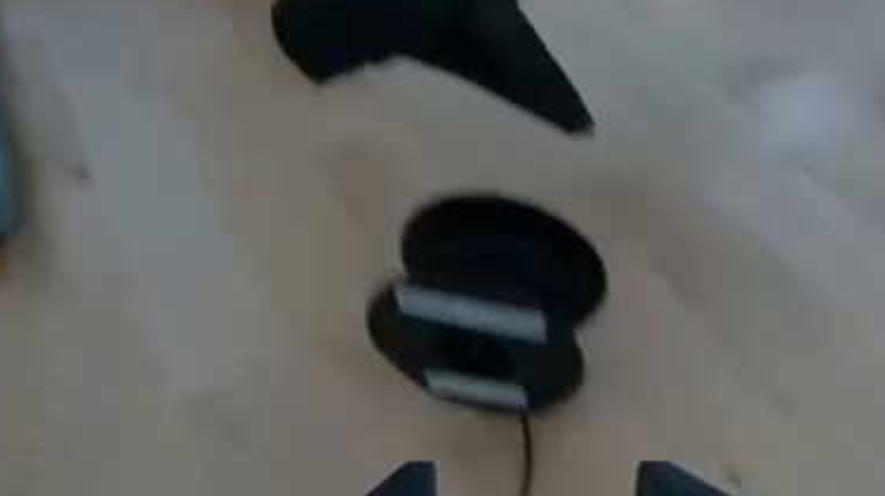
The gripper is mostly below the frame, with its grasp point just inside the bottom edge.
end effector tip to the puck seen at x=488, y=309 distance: 0.126 m
